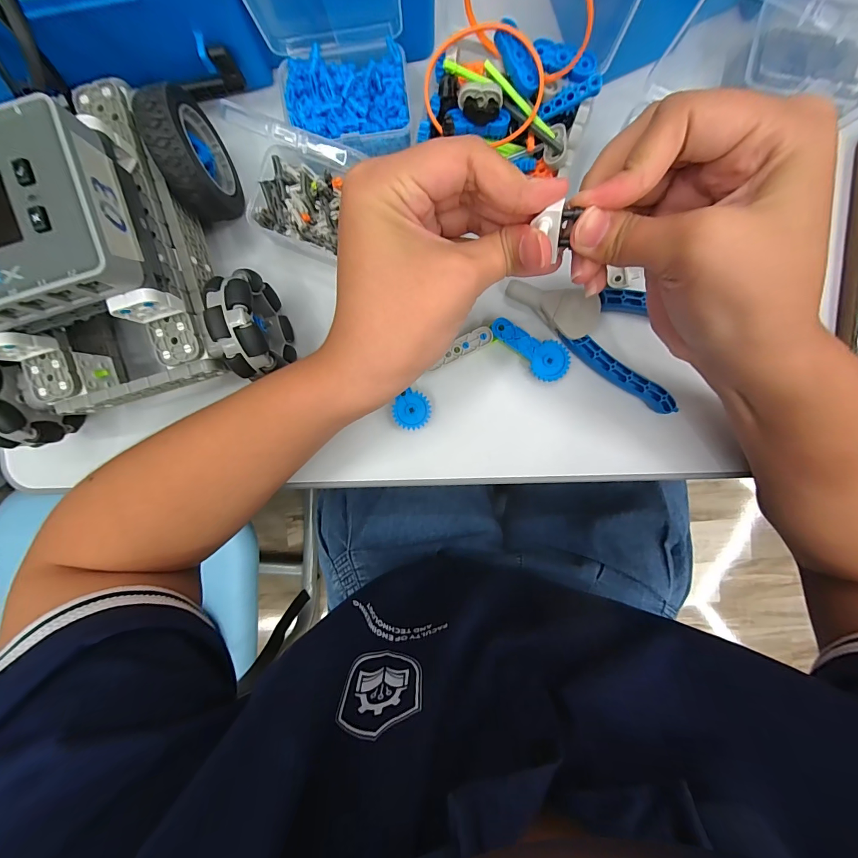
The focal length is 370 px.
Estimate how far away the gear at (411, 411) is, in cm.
24.7
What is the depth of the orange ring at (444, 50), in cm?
20.3
